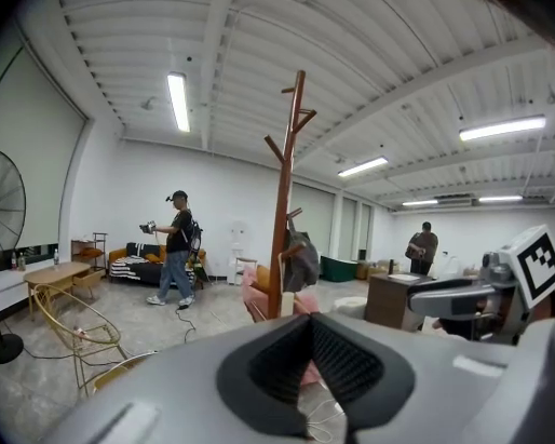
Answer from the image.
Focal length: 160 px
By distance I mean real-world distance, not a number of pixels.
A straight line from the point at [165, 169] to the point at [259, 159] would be 6.6 feet long.
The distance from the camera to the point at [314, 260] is 1.6 feet.
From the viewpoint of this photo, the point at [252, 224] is 11.9 feet away.
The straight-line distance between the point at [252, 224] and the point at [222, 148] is 5.8 feet.
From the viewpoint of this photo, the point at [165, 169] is 10.1 feet away.
